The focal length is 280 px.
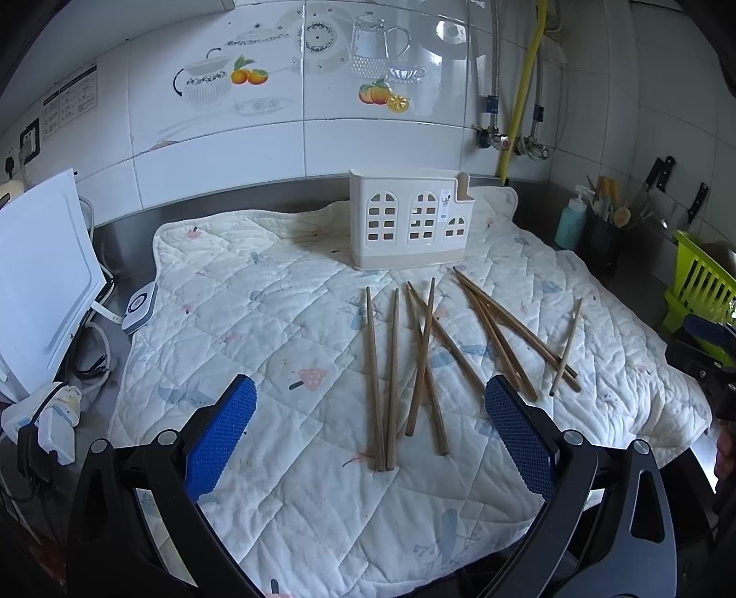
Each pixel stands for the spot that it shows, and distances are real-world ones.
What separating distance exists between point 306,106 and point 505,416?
0.513m

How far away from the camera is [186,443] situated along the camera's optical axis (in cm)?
6.1

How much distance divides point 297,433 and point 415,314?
0.636 ft

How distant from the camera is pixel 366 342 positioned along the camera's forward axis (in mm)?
302

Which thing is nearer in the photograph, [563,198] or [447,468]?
[447,468]

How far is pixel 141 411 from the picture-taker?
198 mm

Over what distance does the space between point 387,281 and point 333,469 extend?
27.2cm

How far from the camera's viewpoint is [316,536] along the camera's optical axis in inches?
5.51

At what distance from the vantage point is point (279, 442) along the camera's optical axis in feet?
0.663

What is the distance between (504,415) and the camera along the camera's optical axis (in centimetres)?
8.9

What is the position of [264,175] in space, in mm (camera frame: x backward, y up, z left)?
(-450, 220, 191)

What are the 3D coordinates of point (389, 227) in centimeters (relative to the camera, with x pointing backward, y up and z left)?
(-39.6, 9.9, -2.8)

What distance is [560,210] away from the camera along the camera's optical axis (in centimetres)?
61.1

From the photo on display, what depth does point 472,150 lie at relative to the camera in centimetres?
54.1

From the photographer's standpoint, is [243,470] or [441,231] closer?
[243,470]

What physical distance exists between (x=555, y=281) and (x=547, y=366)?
21.5 centimetres

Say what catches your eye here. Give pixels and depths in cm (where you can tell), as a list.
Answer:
- cream utensil holder (410, 221): 39.5 cm
- white quilted cloth (276, 313): 33.6 cm
- white appliance (42, 272)

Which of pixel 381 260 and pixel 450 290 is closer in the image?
pixel 450 290
